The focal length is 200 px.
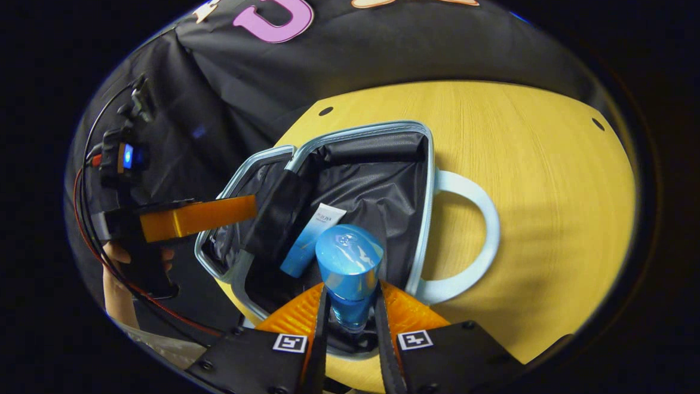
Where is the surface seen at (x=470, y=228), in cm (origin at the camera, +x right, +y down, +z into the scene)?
(16.1, 4.7, 21.5)

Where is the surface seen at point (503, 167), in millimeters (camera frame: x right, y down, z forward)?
(248, -57, 233)

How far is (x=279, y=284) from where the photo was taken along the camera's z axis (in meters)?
0.273

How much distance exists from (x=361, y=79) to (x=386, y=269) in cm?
64.3

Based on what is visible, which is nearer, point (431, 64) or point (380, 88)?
point (431, 64)

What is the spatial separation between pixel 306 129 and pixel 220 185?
0.641 metres

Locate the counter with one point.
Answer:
(553, 179)

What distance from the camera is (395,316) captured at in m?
0.088

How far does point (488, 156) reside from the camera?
10.07 inches

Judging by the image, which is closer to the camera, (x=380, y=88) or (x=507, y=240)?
(x=507, y=240)

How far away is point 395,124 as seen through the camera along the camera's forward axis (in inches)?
10.88

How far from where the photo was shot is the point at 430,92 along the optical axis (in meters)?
0.425

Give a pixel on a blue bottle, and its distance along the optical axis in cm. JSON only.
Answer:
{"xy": [349, 265], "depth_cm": 8.5}

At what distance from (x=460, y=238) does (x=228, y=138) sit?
0.966 m

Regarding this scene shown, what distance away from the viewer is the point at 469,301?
0.162 metres

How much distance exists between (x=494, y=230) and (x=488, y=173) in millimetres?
119

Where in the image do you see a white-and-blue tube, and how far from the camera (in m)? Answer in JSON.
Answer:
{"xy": [310, 239], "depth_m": 0.303}

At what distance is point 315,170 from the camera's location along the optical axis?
377 millimetres

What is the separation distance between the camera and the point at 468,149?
28.1 centimetres

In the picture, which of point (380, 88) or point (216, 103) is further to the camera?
point (216, 103)

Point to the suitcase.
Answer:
(425,179)
